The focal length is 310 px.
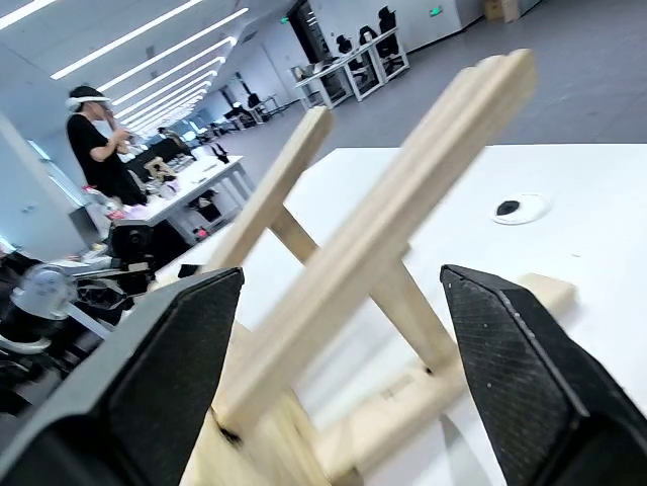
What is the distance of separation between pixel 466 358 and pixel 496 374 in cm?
1.7

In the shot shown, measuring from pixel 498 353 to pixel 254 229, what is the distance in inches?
8.68

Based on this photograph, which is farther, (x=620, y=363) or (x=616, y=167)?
(x=616, y=167)

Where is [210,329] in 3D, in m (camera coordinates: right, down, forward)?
(-0.032, 0.018, 0.079)

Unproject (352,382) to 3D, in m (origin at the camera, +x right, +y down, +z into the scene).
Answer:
(0.014, 0.110, 0.272)

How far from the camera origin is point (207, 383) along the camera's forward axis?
0.078 meters

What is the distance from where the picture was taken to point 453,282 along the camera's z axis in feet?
0.307

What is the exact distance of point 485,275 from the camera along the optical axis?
0.279ft

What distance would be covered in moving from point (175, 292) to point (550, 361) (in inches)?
3.07

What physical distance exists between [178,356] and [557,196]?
38.7cm

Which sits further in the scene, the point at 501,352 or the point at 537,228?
the point at 537,228

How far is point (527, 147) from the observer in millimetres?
425

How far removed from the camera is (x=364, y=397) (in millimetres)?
253

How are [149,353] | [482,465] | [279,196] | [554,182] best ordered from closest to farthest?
1. [149,353]
2. [482,465]
3. [279,196]
4. [554,182]

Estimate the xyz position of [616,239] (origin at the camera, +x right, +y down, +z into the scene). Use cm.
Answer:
(23.6, -1.5, 25.8)

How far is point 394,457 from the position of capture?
210 mm

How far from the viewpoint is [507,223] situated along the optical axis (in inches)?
13.25

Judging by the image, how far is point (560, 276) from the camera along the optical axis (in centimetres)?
25.8

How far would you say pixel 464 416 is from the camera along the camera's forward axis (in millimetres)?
210

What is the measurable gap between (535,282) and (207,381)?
0.893ft

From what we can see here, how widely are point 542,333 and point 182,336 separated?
7.3cm

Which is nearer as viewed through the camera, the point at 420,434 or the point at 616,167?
the point at 420,434

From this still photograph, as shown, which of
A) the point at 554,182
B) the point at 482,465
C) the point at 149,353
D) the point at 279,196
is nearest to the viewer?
the point at 149,353
